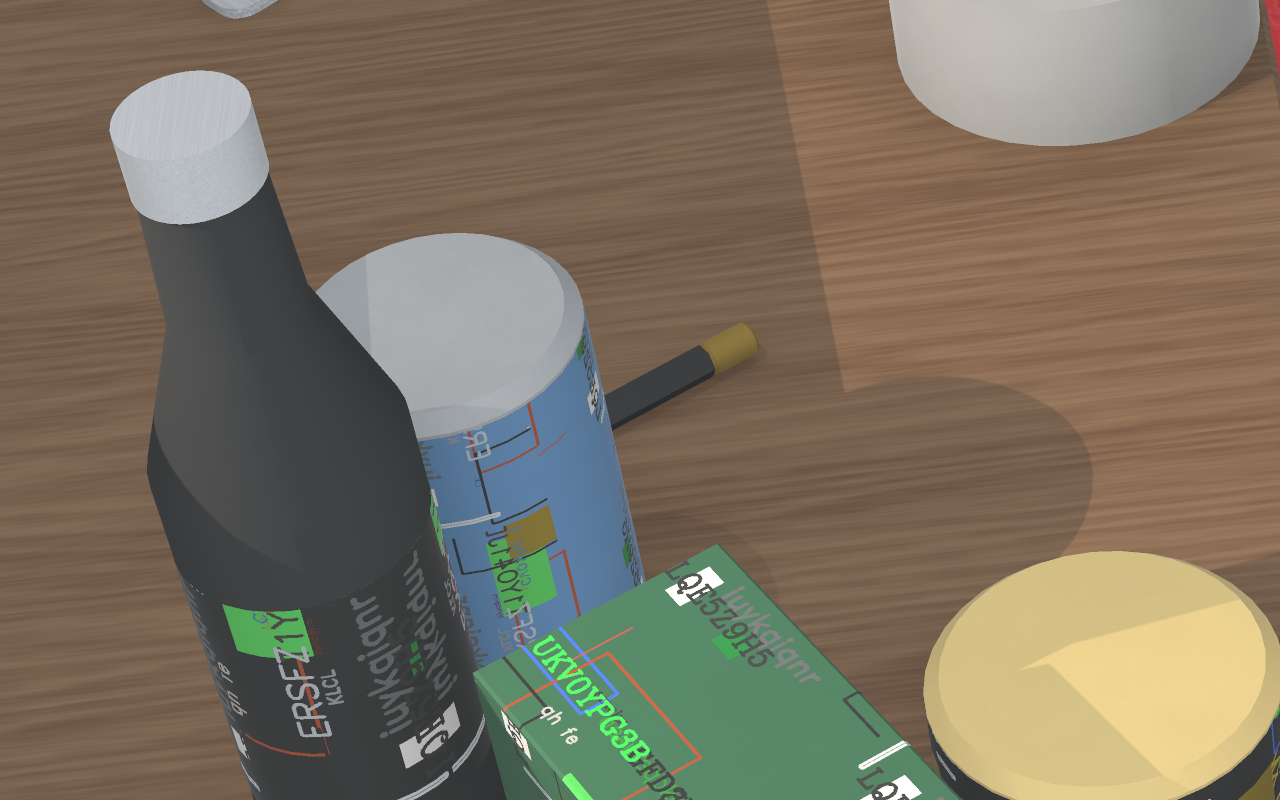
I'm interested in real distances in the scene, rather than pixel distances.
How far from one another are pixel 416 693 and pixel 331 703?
0.068 ft

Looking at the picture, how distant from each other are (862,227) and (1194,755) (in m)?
0.260

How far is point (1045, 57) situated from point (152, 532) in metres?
0.282

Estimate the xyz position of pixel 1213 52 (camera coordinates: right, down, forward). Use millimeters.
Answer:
(164, -99, 1141)

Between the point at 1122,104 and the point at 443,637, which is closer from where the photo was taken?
the point at 443,637

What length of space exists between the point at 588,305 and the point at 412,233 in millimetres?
67

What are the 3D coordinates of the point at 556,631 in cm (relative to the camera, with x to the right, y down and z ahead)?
(-1.9, 5.2, 89.0)

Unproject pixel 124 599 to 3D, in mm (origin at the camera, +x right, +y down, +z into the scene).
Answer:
(-137, 53, 1066)

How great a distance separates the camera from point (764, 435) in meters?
1.074

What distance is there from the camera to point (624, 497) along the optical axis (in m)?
0.995

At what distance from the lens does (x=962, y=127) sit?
1.158 m

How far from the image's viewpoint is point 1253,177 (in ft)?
3.678

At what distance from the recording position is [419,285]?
0.969 metres

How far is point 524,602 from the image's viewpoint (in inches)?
38.26

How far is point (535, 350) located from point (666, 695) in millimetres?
110

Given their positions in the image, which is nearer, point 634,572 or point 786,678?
point 786,678

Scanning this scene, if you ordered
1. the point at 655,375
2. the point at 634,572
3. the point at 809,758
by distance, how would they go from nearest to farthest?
the point at 809,758
the point at 634,572
the point at 655,375

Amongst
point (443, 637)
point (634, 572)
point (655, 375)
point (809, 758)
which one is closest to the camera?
point (809, 758)

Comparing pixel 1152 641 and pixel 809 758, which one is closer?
pixel 809 758

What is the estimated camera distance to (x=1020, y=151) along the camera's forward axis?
1146 mm

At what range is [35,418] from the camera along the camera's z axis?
1128mm

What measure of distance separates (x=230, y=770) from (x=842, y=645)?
0.158m

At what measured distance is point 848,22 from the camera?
1206 mm
